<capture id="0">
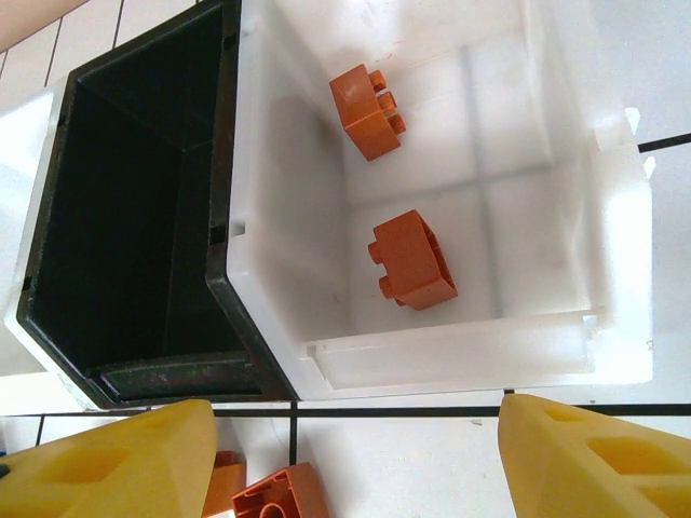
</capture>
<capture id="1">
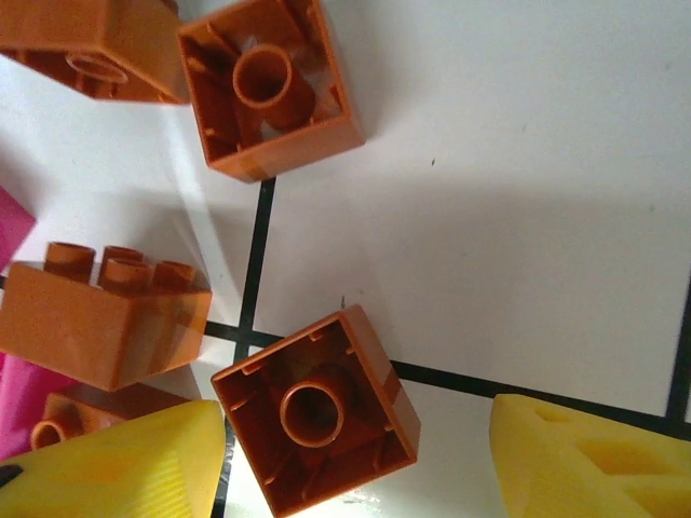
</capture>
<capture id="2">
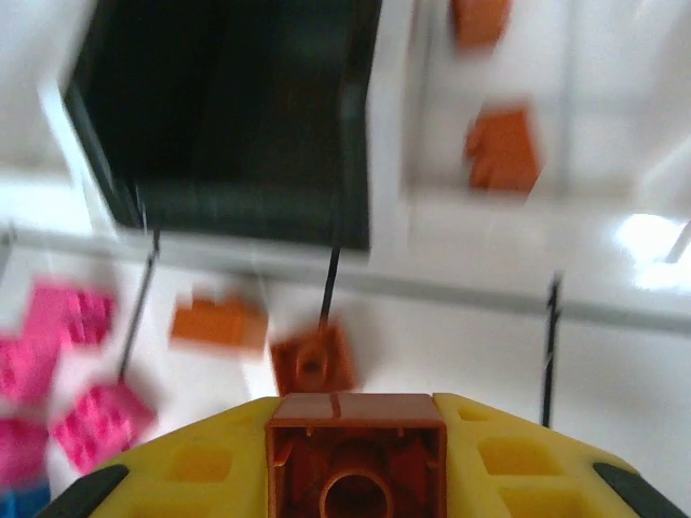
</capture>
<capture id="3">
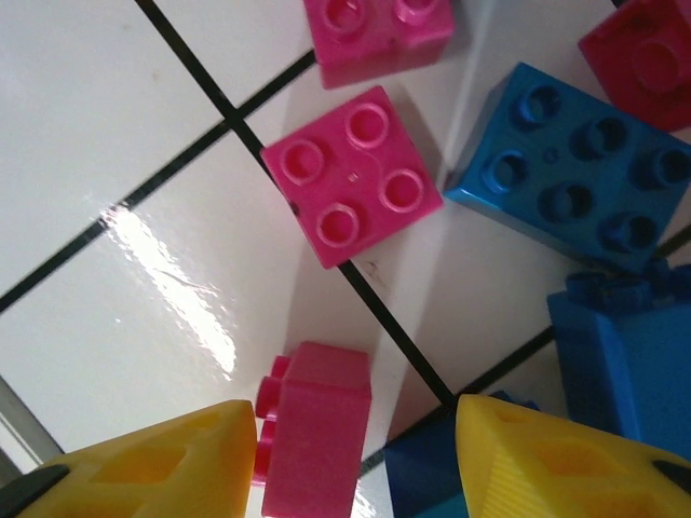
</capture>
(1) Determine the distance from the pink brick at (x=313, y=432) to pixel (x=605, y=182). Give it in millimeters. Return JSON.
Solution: {"result_mm": 85}
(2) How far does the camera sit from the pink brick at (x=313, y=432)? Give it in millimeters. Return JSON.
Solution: {"result_mm": 89}
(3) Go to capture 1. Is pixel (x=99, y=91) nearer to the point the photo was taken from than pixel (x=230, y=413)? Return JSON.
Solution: {"result": false}
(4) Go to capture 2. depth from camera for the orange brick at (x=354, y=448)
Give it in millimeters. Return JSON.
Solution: {"result_mm": 75}
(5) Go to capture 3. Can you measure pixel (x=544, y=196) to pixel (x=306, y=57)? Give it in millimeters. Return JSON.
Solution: {"result_mm": 70}
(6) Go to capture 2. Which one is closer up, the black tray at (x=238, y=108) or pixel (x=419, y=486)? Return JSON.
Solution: {"result": "pixel (x=419, y=486)"}
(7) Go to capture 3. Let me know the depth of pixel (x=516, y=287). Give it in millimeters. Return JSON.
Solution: {"result_mm": 118}
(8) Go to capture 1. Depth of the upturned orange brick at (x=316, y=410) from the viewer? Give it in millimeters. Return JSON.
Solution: {"result_mm": 98}
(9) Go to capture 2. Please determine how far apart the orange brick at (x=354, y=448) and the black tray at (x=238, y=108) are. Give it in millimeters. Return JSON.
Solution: {"result_mm": 208}
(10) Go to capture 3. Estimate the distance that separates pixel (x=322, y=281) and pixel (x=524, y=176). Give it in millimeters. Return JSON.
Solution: {"result_mm": 57}
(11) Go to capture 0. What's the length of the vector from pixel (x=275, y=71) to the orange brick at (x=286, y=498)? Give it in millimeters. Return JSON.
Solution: {"result_mm": 177}
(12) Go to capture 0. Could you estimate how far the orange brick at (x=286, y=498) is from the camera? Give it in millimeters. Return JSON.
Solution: {"result_mm": 175}
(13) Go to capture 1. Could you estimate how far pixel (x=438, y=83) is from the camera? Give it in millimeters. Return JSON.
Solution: {"result_mm": 101}
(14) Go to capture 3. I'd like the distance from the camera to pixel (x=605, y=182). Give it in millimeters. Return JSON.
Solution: {"result_mm": 97}
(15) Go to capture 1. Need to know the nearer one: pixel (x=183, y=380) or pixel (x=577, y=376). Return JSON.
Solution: {"result": "pixel (x=577, y=376)"}
